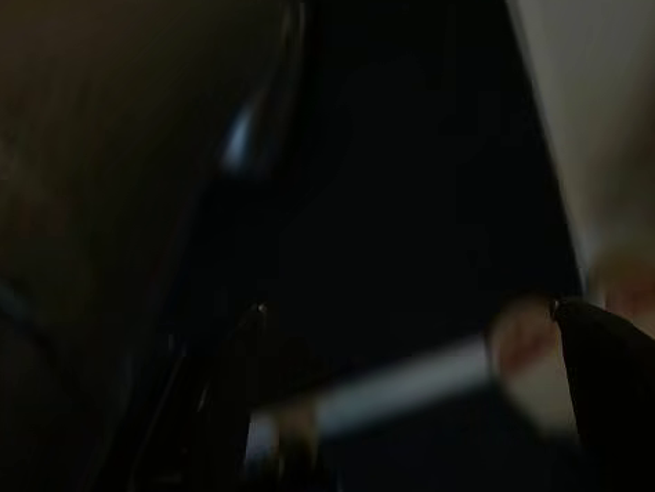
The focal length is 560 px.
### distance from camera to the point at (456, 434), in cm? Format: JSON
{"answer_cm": 82.2}

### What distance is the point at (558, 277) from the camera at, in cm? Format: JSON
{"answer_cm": 71.6}

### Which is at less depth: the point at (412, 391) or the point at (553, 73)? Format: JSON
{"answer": "point at (553, 73)"}

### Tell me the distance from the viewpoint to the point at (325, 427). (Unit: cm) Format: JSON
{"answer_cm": 81.6}

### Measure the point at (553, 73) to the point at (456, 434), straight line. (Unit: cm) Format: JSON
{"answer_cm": 52.7}

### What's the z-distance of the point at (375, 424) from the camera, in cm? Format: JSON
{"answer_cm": 81.5}

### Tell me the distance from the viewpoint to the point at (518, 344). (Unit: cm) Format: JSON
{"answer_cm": 71.8}

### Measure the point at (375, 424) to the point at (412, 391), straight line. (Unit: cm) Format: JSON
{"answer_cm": 7.8}

